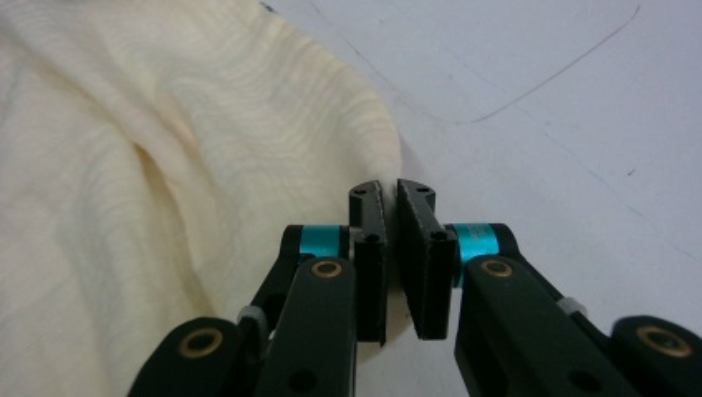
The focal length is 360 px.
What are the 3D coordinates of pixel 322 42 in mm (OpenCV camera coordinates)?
(-15, -84, 192)

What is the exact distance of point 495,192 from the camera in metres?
0.150

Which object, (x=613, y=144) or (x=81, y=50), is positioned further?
(x=81, y=50)

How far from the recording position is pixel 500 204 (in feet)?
0.483

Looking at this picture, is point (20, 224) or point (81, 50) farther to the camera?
point (81, 50)

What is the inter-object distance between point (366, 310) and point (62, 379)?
12.9cm

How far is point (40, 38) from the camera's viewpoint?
178mm

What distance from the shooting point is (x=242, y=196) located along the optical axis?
5.25 inches

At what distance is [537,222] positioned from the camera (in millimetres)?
143

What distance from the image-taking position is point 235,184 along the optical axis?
0.448 feet

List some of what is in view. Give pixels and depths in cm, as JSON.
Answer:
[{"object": "cloth", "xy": [166, 166], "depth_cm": 15.0}]

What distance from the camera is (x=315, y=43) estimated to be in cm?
17.3

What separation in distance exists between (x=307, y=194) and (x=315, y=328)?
8.7 centimetres

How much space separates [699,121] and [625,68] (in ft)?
0.126

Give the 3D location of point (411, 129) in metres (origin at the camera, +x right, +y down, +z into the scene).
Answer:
(0.028, -0.031, 0.165)

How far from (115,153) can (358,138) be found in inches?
4.12

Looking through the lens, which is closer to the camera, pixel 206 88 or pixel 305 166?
pixel 305 166

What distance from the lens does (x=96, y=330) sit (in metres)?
0.138
